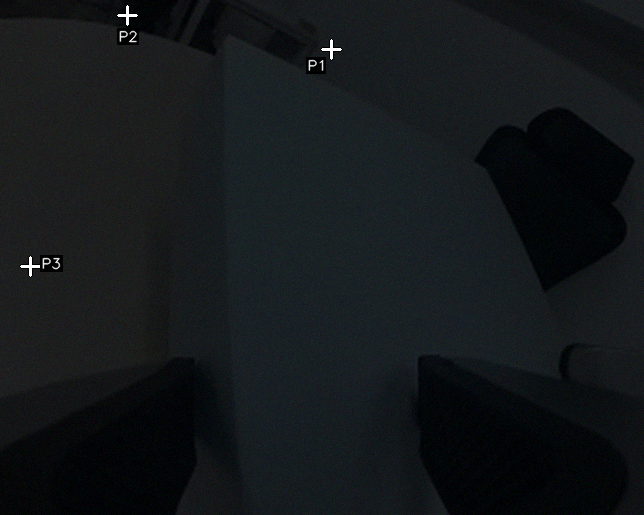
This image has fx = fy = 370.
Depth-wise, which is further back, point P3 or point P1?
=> Looks like point P1.
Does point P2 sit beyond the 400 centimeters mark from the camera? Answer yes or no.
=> no
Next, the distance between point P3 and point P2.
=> They're about 345.3 centimeters apart.
